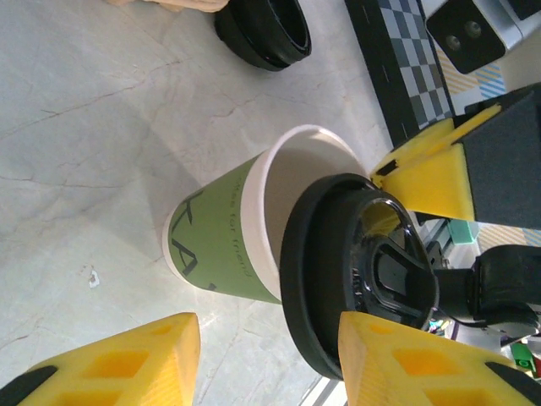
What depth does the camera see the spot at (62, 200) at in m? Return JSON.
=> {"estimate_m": 0.175}
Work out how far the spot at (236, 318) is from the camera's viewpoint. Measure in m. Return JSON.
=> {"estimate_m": 0.237}
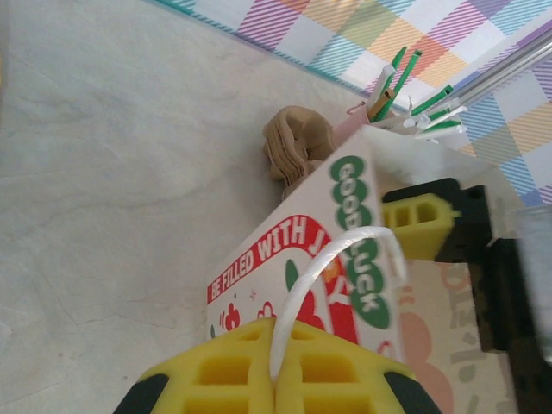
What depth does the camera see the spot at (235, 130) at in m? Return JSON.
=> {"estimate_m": 0.522}
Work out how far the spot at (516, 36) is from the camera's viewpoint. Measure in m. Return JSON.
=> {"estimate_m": 0.735}
